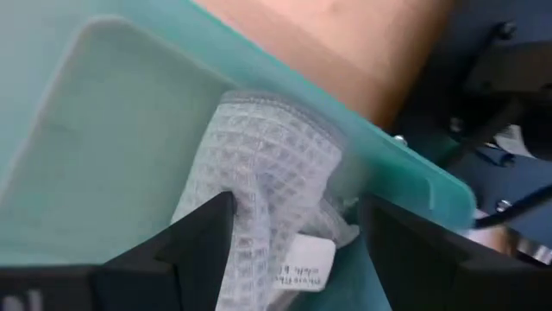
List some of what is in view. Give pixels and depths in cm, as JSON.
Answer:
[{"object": "basket", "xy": [103, 130], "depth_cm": 13.0}, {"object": "grey towel", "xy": [259, 199], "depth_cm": 10.7}]

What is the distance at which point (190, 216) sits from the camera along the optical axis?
7.7cm

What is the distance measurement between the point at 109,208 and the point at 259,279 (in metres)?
0.084

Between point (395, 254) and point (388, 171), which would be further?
point (388, 171)

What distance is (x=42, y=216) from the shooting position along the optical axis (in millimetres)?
132

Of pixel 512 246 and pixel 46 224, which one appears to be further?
pixel 512 246

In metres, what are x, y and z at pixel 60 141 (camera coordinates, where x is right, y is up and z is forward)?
(-0.098, 0.007, 0.126)

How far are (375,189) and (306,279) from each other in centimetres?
6.1

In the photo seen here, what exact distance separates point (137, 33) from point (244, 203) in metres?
0.090

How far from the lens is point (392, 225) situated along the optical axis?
7.8cm

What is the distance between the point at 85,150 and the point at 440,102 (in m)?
0.189

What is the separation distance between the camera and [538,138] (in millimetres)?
132

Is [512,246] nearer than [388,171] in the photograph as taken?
No

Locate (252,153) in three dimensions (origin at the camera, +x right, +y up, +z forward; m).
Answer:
(-0.009, 0.001, 0.106)

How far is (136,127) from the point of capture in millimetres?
133

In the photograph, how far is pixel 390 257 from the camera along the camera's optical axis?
8.0 cm

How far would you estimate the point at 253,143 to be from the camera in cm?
10.7

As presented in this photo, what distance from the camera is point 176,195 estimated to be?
0.479ft
